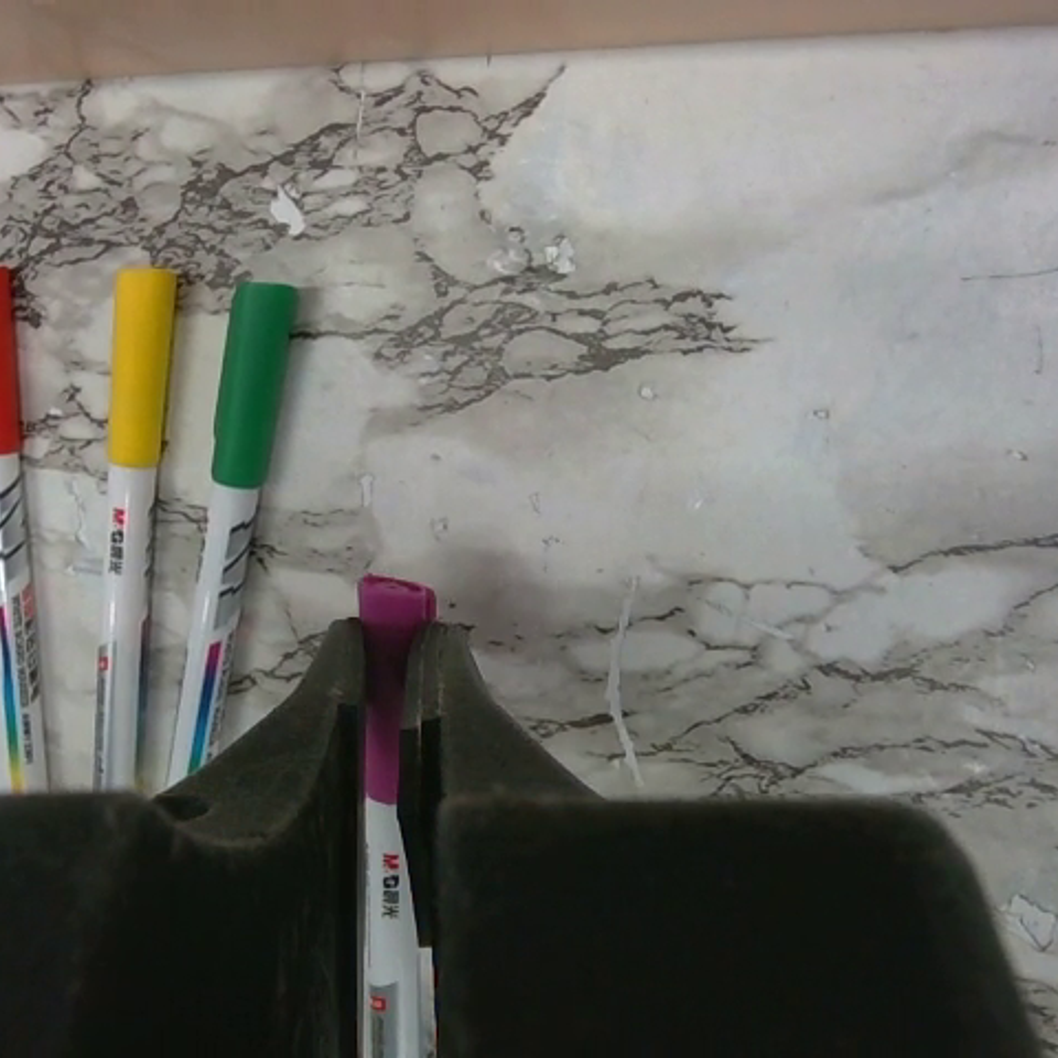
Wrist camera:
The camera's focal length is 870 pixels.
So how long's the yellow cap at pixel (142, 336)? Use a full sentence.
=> The true length of the yellow cap at pixel (142, 336), not its pixel size, is 4.0 centimetres.
